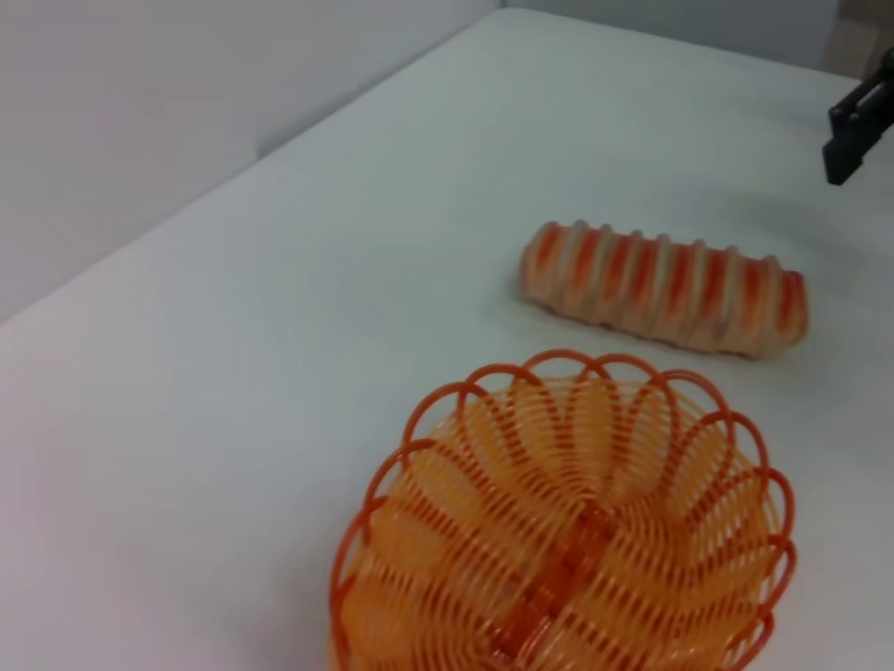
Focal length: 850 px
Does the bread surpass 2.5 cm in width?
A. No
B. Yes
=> B.
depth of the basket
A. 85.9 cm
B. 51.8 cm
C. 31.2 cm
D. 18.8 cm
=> C.
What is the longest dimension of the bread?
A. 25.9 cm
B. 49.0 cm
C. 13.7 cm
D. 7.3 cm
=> C.
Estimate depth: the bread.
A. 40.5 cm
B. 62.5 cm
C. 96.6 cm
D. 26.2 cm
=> A.
